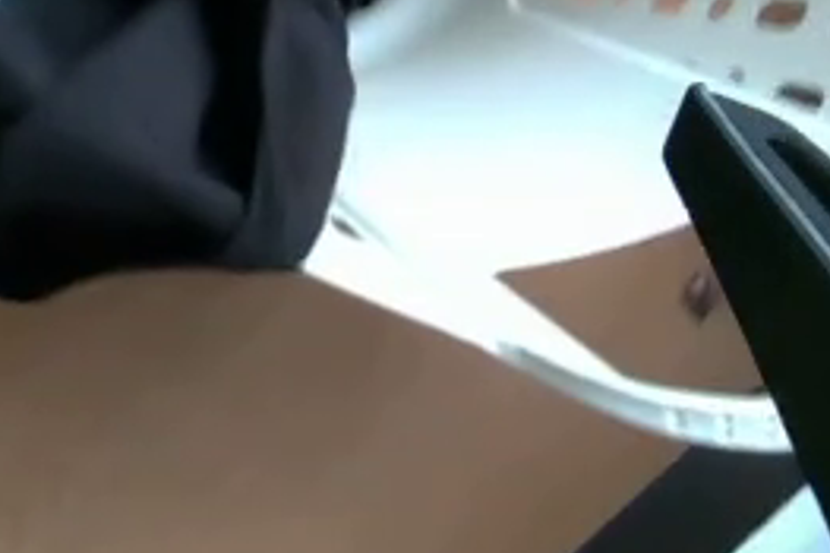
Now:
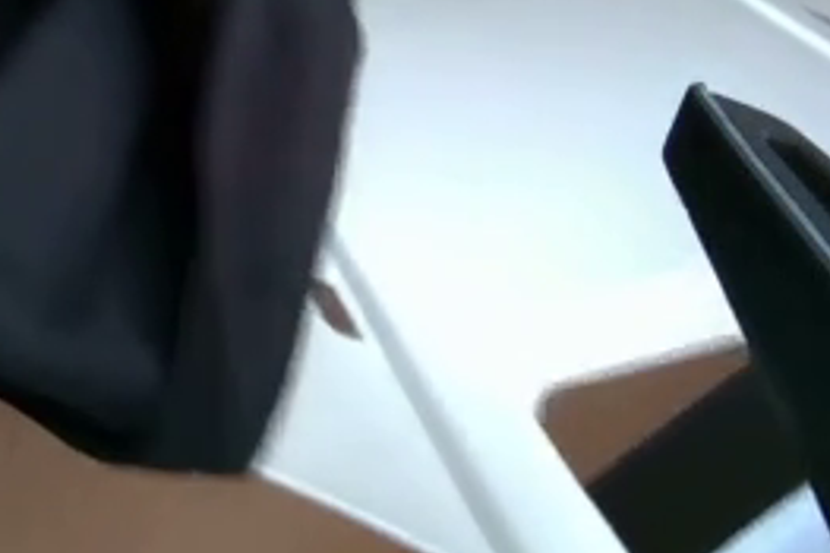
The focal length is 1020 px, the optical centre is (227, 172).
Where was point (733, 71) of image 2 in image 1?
[629, 101]
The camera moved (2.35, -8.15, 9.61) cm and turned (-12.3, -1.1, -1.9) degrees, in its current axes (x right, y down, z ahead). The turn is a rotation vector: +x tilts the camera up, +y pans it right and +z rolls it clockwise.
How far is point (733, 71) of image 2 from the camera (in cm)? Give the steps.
In image 1: (629, 101)
Lens distortion: small
Corrected for the turn = (629, 101) rotated by (12.3, 1.1, 1.9) degrees = (674, -113)
Disparity in y = -113 - 71 = -184 px
Pixels from centre = -113 - 172 = -285 px
Depth = (focal length * move down - pixels from centre * move ahead) / disparity = (1020 * (-8.15) - (-285) * 9.61) / (-184) = (-8313 - (-2738.85)) / (-184) = -5574.15 / (-184) = 30.3 cm
